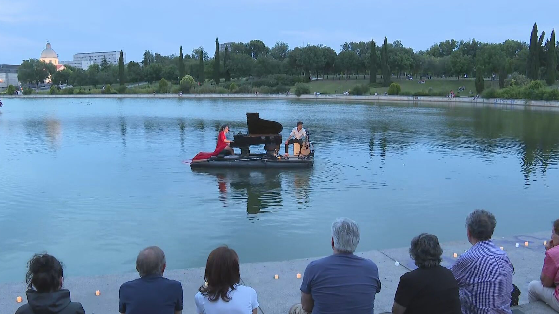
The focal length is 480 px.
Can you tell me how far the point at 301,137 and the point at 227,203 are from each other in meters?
5.80

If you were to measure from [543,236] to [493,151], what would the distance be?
13.4m

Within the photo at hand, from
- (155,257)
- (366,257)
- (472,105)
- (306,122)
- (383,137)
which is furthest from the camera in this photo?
(472,105)

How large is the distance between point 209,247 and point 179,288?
5149 millimetres

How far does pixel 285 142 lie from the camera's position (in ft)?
56.5

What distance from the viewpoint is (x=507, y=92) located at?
197 feet

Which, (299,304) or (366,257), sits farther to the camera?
(366,257)

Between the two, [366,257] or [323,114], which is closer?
[366,257]

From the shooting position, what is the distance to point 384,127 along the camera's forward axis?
31.4 m

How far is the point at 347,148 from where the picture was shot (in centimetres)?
2120

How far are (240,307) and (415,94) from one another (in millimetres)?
69869

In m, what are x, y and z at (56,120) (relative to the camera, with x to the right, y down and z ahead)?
(-16.77, -2.76, 35.68)

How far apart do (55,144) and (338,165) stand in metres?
13.5

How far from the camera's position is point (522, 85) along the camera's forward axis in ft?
207

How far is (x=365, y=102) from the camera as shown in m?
64.7

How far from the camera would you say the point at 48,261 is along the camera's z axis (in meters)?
3.24

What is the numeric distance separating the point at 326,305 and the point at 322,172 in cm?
1197

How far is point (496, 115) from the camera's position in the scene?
135 ft

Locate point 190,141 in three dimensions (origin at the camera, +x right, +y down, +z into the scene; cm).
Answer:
(-428, -73, 2302)

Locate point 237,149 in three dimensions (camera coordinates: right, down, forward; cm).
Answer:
(-177, -34, 2037)

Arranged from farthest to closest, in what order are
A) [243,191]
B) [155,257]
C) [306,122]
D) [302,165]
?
[306,122] > [302,165] > [243,191] > [155,257]

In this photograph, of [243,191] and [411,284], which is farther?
[243,191]

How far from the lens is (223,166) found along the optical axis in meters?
15.6
